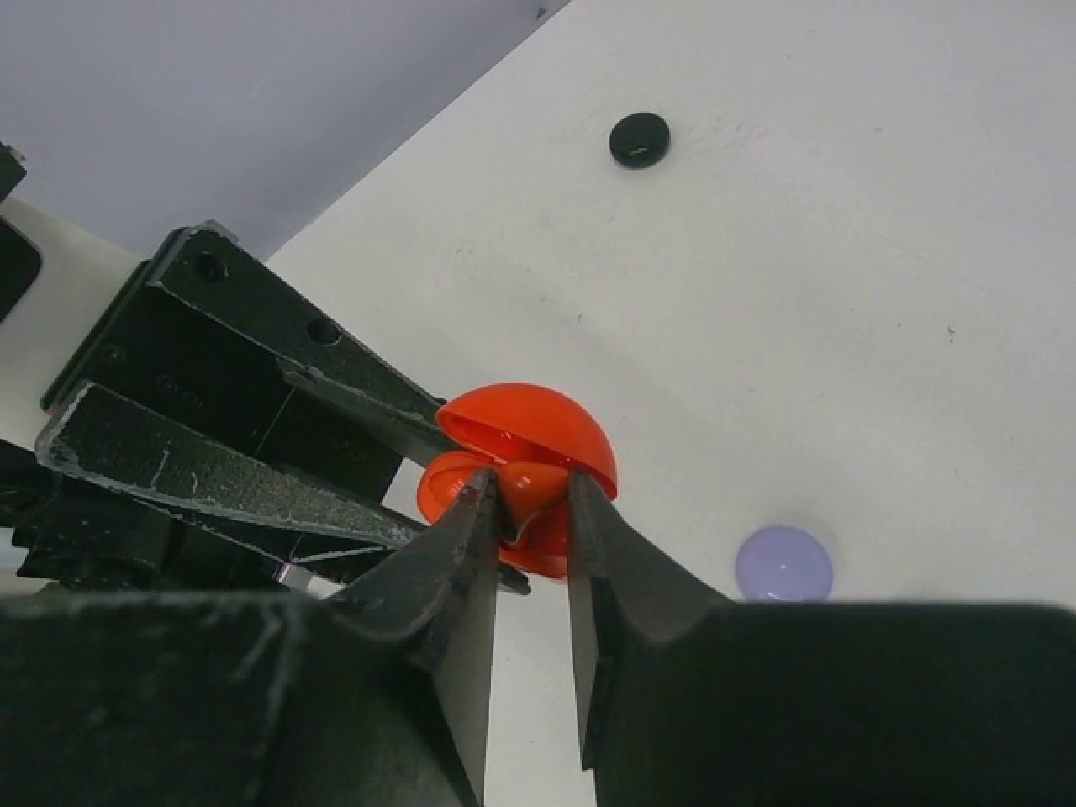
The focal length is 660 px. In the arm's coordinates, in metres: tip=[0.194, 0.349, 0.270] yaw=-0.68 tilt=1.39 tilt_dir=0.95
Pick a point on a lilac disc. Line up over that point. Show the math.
Lilac disc: at (782, 564)
Where the gripper would land: (534, 485)
Offset right in the picture ≈ 0.062 m
Offset up in the picture ≈ 0.037 m, ignoring height (the point only appears below the landing spot because of the viewpoint)
Picture right, in the arm's axes = (cos(yaw), sin(yaw)) = (cos(-0.68), sin(-0.68)) = (0.778, -0.629)
Picture up, in the arm's axes = (-sin(yaw), cos(yaw)) = (0.629, 0.778)
Move = offset right · picture right + offset up · picture up = 0.062 · (0.778, -0.629) + 0.037 · (0.629, 0.778) = (0.072, -0.010) m
Target = tip + move = (0.194, 0.349) + (0.072, -0.010) = (0.266, 0.339) m
Length of the move = √(0.072² + (-0.010)²) = 0.073 m
Lined up already (within 0.02 m)? 0.073 ≥ 0.02, so no
